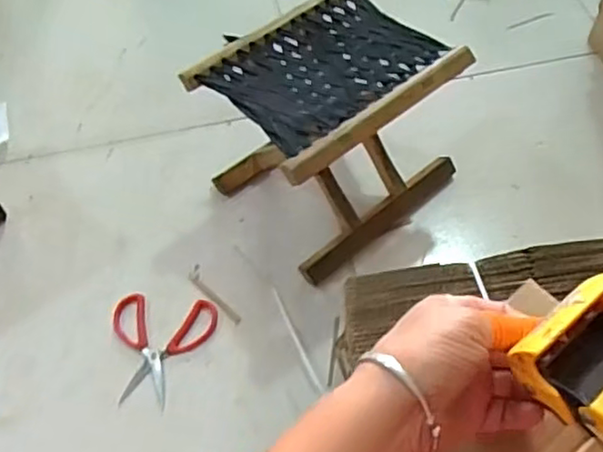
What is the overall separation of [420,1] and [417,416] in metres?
1.223

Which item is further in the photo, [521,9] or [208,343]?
[521,9]

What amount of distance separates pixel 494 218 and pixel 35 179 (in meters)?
0.764

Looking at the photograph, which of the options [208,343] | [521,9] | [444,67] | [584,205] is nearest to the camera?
[444,67]

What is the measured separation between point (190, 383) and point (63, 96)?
63.6 centimetres

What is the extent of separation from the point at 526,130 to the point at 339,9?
460 mm

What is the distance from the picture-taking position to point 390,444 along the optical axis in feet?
1.027

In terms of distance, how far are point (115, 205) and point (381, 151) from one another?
0.437 meters

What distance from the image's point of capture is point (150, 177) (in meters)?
1.114

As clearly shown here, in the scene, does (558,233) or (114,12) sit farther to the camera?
(114,12)

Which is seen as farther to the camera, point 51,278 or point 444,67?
point 51,278

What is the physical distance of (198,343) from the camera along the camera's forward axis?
93.7 centimetres

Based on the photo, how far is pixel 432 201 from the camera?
1038 millimetres

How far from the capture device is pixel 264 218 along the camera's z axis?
1.028 meters

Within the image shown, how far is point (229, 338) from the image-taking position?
0.937 meters

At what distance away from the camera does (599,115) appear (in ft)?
3.813

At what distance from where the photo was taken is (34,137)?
1.183m

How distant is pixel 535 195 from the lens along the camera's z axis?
107.2 centimetres

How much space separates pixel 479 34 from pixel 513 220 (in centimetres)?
49.9

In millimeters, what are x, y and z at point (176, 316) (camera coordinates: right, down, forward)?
(-177, 129, 959)

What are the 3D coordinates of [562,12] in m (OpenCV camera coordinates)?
(0.550, -0.451, 1.308)

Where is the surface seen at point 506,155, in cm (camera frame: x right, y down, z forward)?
(36.8, -12.6, 113.7)

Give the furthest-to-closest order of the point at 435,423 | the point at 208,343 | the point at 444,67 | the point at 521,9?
the point at 521,9, the point at 208,343, the point at 444,67, the point at 435,423
